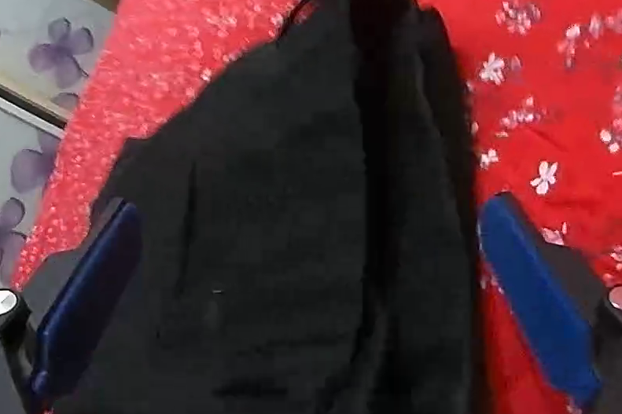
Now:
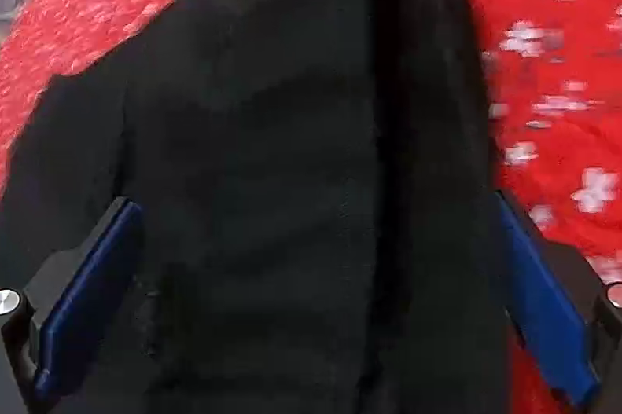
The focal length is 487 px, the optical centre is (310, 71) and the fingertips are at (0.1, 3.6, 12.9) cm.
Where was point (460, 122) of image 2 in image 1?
[431, 144]
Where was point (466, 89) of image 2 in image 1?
[434, 119]
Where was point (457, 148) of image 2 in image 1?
[431, 163]
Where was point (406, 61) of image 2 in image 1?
[393, 99]
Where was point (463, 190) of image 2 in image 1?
[443, 190]
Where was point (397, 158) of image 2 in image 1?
[386, 171]
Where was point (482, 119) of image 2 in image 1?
[456, 138]
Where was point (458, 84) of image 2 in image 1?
[428, 115]
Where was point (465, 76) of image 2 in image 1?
[433, 110]
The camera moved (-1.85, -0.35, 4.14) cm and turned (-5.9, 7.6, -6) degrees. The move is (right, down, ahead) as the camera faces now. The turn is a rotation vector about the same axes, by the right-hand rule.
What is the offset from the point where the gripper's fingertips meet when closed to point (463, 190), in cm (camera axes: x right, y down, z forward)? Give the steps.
In image 1: (443, 190)
Lens distortion: small
Without the rotation = (443, 190) rotated by (5.9, -7.6, 6) degrees = (364, 145)
Shift in x = 364 - 463 = -99 px
Pixels from centre = 364 - 310 = 54 px
Depth = (focal length * move right - pixels from centre * move ahead) / shift = (487 * (-1.85) - 54 * 4.14) / (-99) = (-900.95 - 223.56) / (-99) = -1124.51 / (-99) = 11.4 cm
Right of the camera ≈ 3.8 cm
Down from the camera ≈ 2.9 cm
Offset = (right, down, depth) - fingertips = (3.8, 2.9, 11.4) - (0.1, 3.6, 12.9) = (3.7, -0.7, -1.5) cm
Between the fingers? maybe
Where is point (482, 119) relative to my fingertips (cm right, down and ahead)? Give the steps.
In image 1: (456, 138)
Lens distortion: small
Without the rotation = (456, 138) rotated by (5.9, -7.6, 6) degrees = (382, 97)
Shift in x = 382 - 482 = -100 px
Pixels from centre = 382 - 310 = 72 px
Depth = (focal length * move right - pixels from centre * move ahead) / shift = (487 * (-1.85) - 72 * 4.14) / (-100) = (-900.95 - 298.08) / (-100) = -1199.03 / (-100) = 12.0 cm
Right of the camera ≈ 4.4 cm
Down from the camera ≈ 1.2 cm
Offset = (right, down, depth) - fingertips = (4.4, 1.2, 12.0) - (0.1, 3.6, 12.9) = (4.3, -2.4, -0.9) cm
Between the fingers? no
